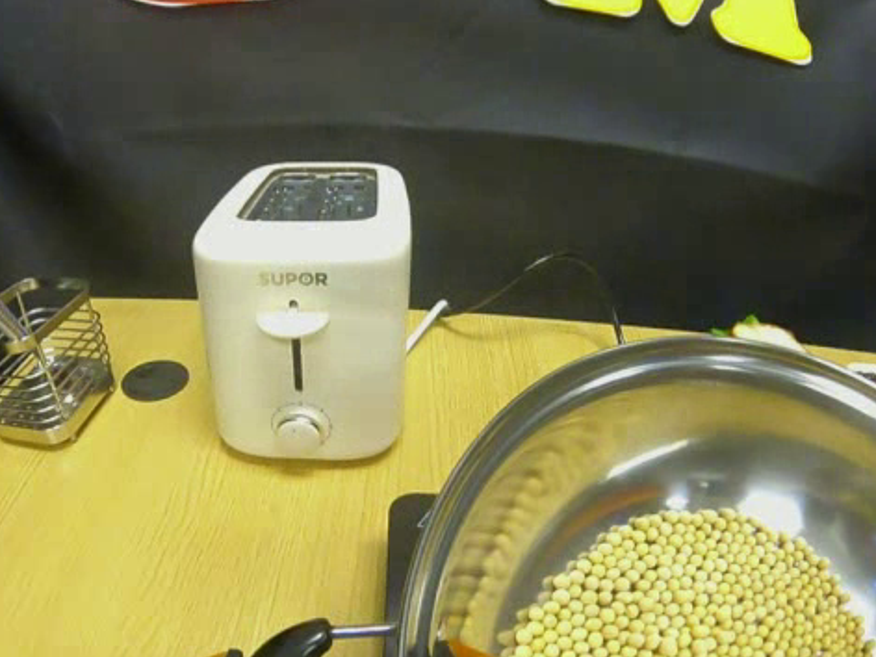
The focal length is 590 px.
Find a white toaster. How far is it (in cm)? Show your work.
Location: (307, 232)
Opposite edges: (201, 311), (407, 311)
Size in pixels = 407 - 201 = 206 px
Actual size: about 10.6 cm
Distance from the camera = focal length * actual size / size in pixels = 590 * 10.6 / 206 = 30.4 cm
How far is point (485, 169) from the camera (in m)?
0.533
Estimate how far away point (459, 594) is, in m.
0.168
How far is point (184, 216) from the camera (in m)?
0.549
